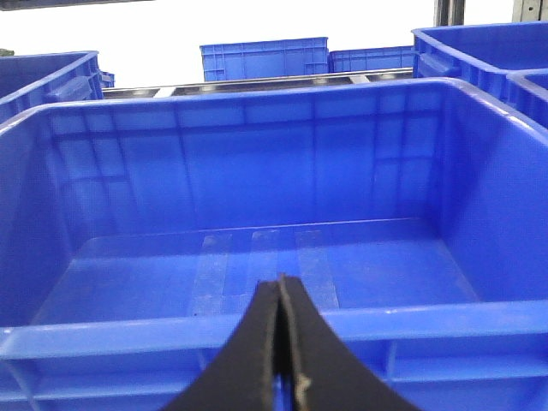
Prompt: how far left-right is the blue crate at (396, 194) relative to the hand
Response: right: 135 millimetres

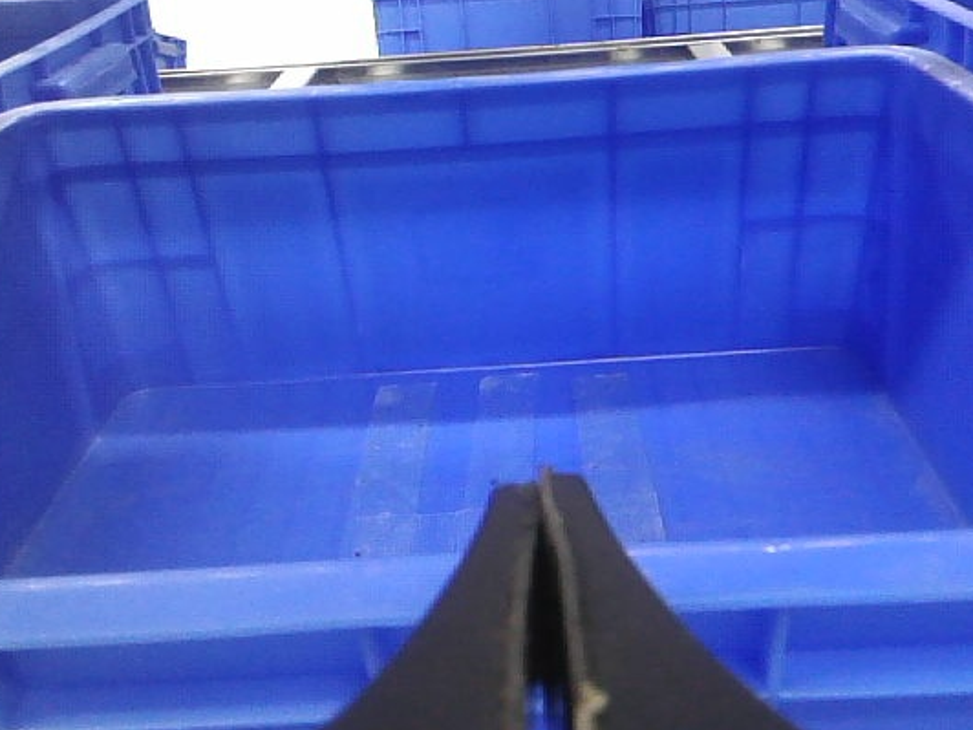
Prompt: how far left-right is the blue crate at (787, 295) relative to the hand
Response: right: 133 millimetres

